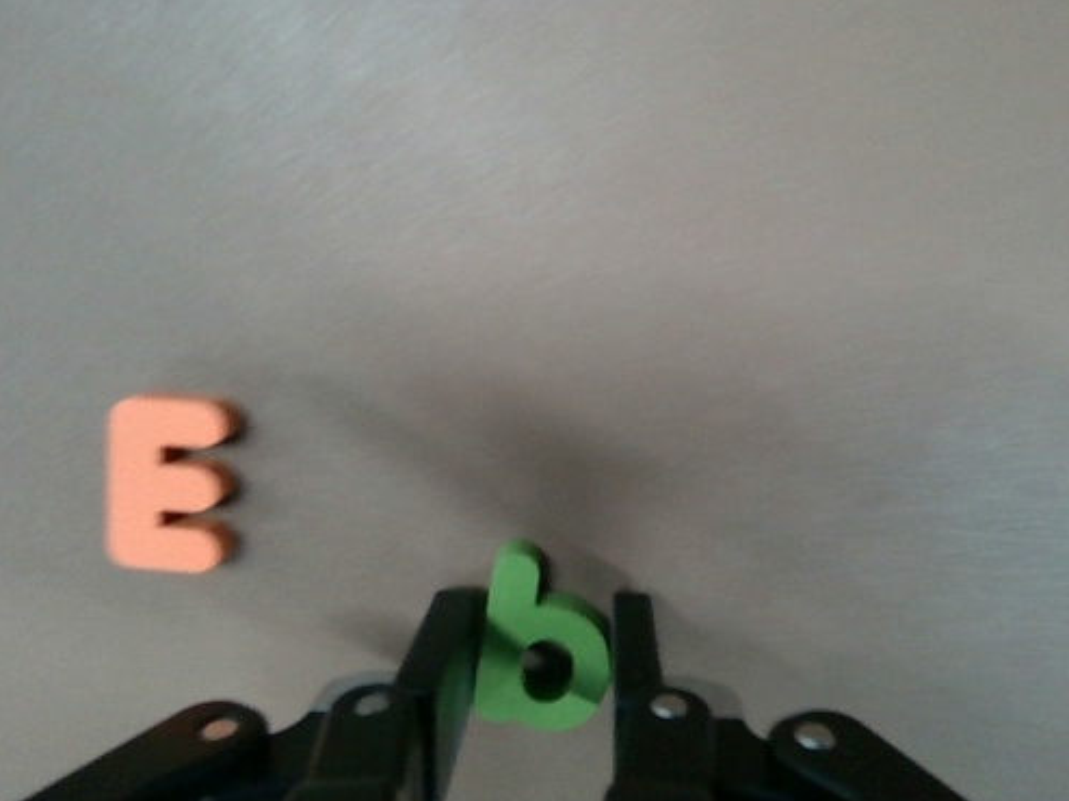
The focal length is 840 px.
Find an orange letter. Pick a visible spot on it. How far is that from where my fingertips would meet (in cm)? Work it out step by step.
Where the fingertips would meet: pixel (540, 666), depth ≈ 16.4 cm
Orange letter: pixel (156, 492), depth ≈ 14.8 cm
Forward = object depth - fingertip depth = 14.8 - 16.4 = -1.6 cm
Right of the fingertips ≈ -6.7 cm
Down from the fingertips ≈ -3.7 cm
Straight-line distance = sqrt(forward^2 + right^2 + down^2) = sqrt((-1.6)^2 + (-6.7)^2 + (-3.7)^2) = 7.8 cm
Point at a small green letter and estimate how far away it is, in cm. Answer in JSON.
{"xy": [546, 652], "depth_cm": 15.9}
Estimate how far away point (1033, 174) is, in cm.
14.9
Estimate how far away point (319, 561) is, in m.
0.157
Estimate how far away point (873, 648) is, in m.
0.160
